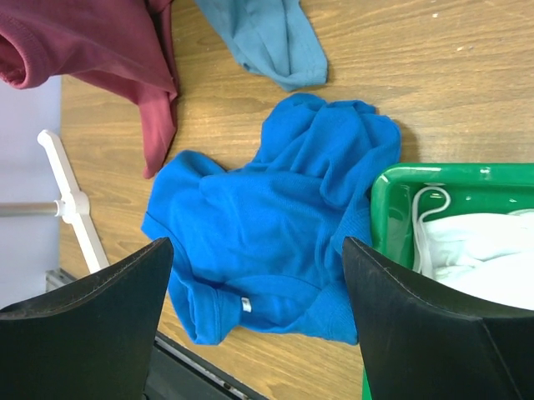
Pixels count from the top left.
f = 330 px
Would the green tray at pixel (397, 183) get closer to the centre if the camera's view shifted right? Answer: Yes.
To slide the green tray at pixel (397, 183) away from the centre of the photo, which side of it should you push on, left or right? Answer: Left.
